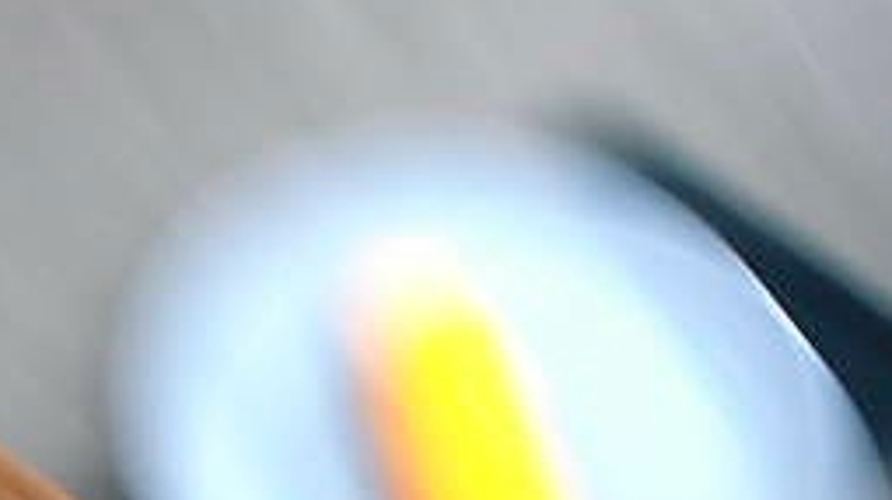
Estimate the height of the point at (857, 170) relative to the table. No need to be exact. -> Approx. 0 mm
